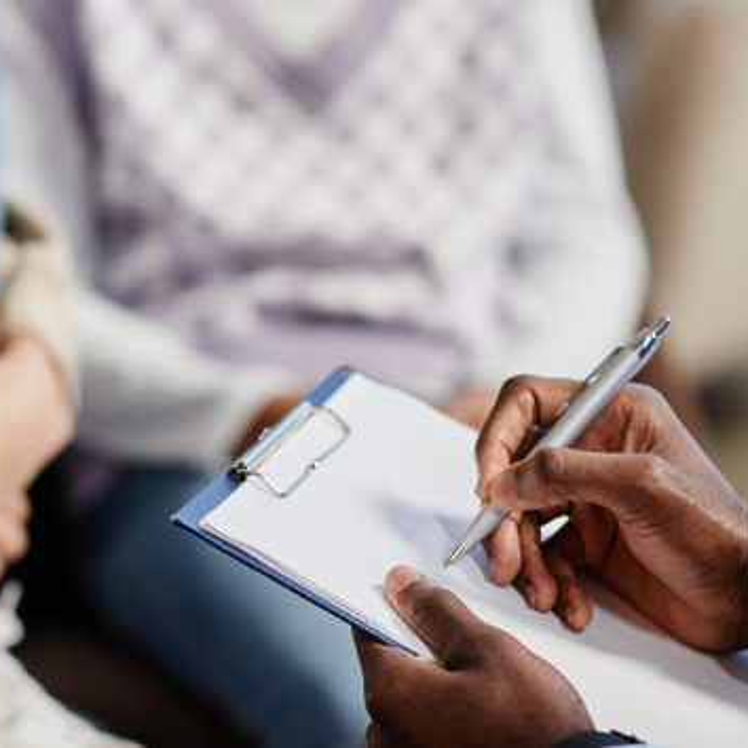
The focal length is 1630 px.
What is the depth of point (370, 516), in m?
0.617
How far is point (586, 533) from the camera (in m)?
0.621
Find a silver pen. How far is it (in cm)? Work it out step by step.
Position in the image: (575, 417)
Edges: (444, 565), (664, 318)
Span in the image = √((664 − 444)² + (565 − 318)²) = 331 px
True span ≈ 12.5 cm
Distance = focal length × true span ÷ span in the image = 1630 × 12.5 ÷ 331 = 61.6 cm
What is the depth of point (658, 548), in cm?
61.7
